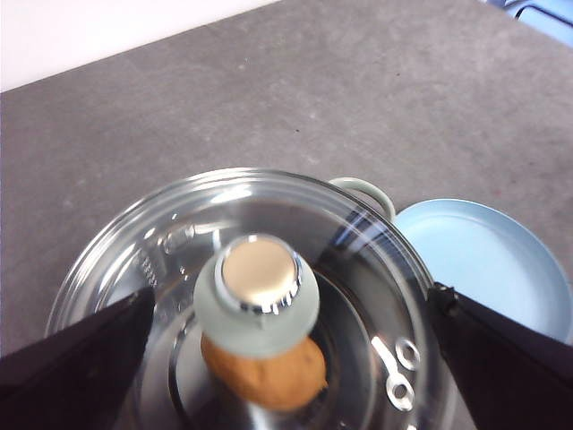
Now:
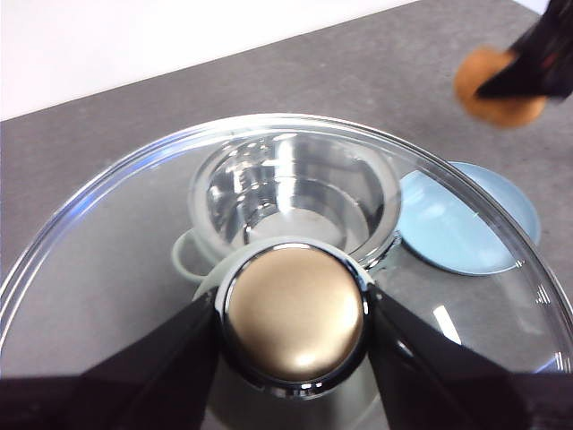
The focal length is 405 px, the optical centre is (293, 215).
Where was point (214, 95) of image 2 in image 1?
[90, 120]
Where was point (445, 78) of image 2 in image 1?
[395, 78]
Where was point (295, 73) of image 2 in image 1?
[207, 81]
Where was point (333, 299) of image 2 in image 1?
moved
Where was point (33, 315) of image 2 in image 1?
out of view
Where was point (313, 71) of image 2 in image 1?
[230, 76]
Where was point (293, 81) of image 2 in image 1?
[205, 91]
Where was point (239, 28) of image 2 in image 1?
[116, 18]
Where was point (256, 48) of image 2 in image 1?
[145, 46]
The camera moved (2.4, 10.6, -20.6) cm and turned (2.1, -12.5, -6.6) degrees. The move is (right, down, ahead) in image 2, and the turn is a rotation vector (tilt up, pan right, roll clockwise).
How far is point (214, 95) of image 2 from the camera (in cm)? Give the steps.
Same point in image 1: (90, 120)
Lens distortion: small
With the camera's turn undone = (90, 120) rotated by (-2.1, 12.5, 6.6) degrees = (202, 126)
Disparity in y = 126 - 95 = 31 px
Pixels from centre = 126 - 215 = -89 px
Depth = (focal length * move down - pixels from centre * move ahead) / disparity = (405 * 10.6 - (-89) * (-20.6)) / 31 = (4293 - 1833.4) / 31 = 2459.6 / 31 = 79.3 cm
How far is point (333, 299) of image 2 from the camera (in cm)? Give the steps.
Same point in image 1: it moved, so can't triangulate
Estimated depth ≈ 10.7 cm
